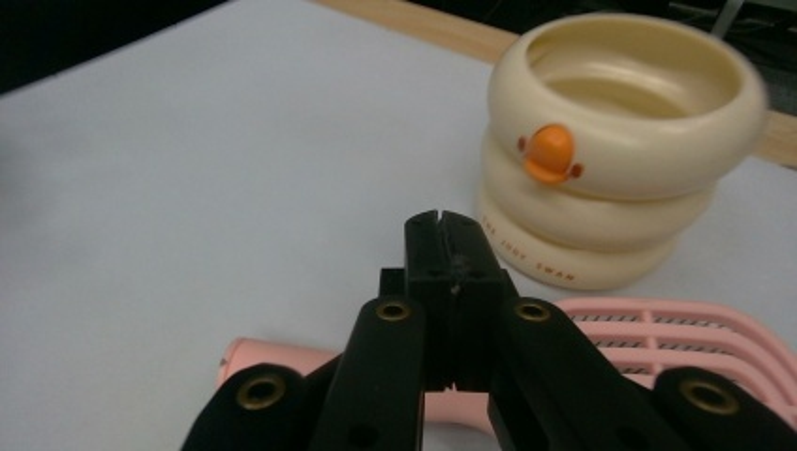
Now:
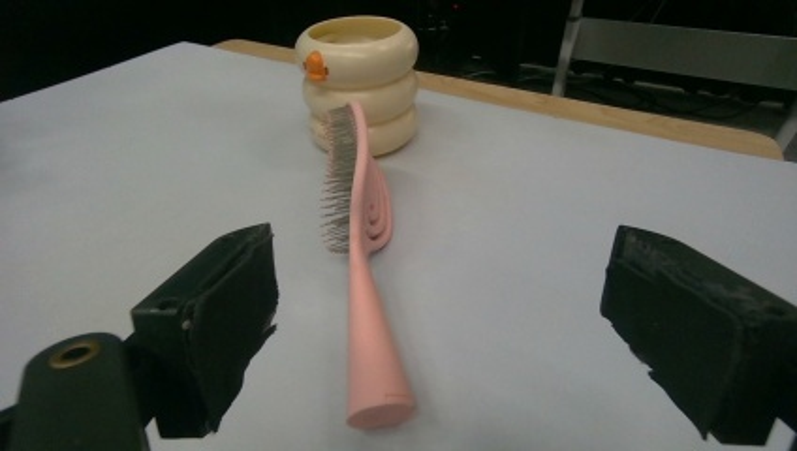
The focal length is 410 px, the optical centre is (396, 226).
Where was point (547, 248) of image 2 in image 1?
out of view
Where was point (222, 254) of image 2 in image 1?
on the gripper
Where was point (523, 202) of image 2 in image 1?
out of view
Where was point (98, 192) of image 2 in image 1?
[141, 299]
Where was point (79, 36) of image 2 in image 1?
out of view
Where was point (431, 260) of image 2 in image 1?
out of view
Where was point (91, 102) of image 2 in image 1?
[146, 93]
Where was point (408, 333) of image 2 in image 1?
out of view
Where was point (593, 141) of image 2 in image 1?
out of view
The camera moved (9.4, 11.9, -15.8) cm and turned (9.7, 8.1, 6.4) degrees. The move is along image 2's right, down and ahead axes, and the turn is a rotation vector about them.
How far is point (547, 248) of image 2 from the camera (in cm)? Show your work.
In image 1: out of view, so can't triangulate
Depth ≈ 27.5 cm
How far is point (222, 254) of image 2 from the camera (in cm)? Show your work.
In image 1: it moves with the camera, so can't triangulate
Depth ≈ 7.9 cm
